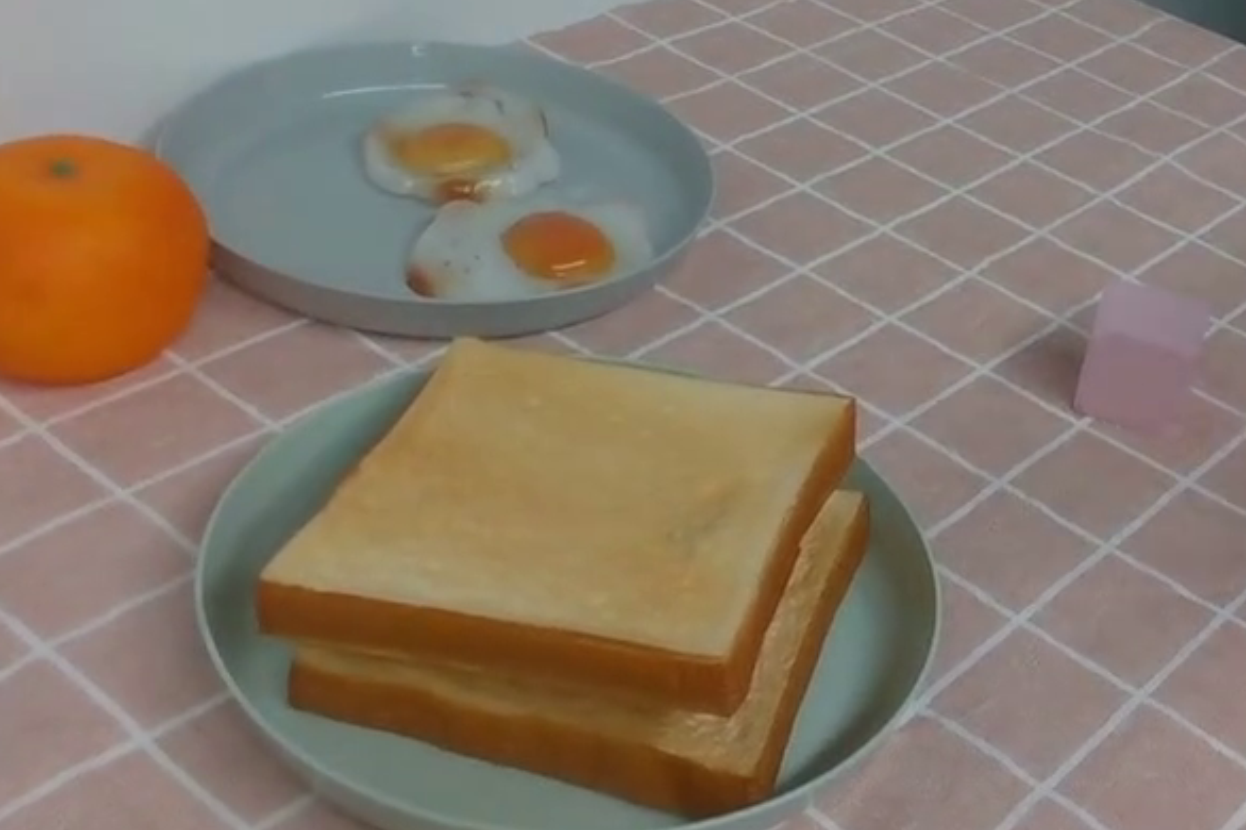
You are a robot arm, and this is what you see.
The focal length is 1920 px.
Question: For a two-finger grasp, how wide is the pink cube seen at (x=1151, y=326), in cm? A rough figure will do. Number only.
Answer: 4

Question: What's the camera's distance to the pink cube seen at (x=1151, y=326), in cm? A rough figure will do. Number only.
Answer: 65

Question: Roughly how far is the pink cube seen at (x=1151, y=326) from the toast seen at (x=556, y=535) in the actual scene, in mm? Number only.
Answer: 240

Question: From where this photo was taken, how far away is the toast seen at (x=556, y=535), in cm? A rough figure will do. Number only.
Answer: 50

